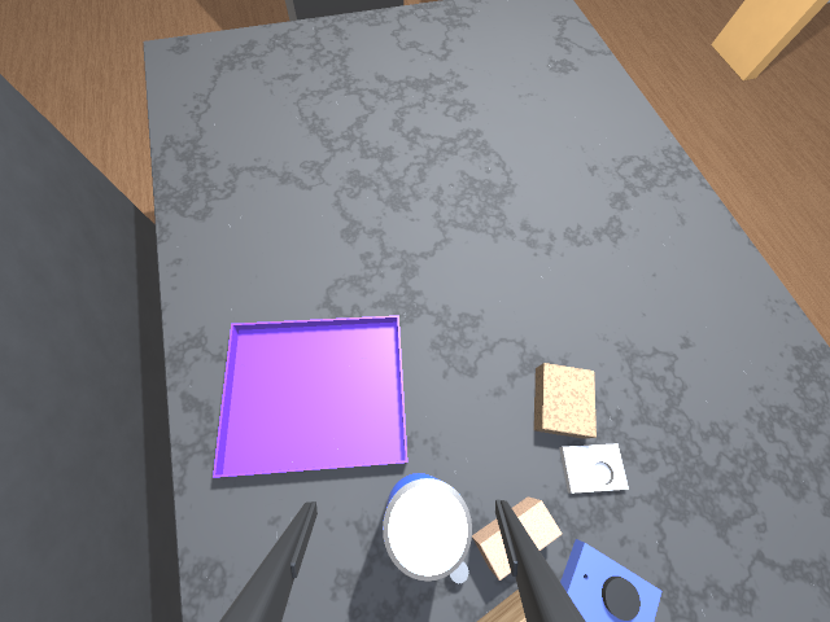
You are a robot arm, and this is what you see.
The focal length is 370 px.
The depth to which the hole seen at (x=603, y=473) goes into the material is 0.006 m.
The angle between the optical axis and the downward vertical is 22 deg.
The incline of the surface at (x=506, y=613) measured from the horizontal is 90 deg.
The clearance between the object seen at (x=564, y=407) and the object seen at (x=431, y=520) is 0.118 m.
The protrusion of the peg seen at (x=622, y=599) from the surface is 0.007 m.
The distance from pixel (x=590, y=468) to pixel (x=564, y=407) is 0.070 m.
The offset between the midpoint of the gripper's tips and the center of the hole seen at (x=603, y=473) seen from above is 0.217 m.
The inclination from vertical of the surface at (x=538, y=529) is 90 deg.
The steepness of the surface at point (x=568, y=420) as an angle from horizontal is 0 deg.
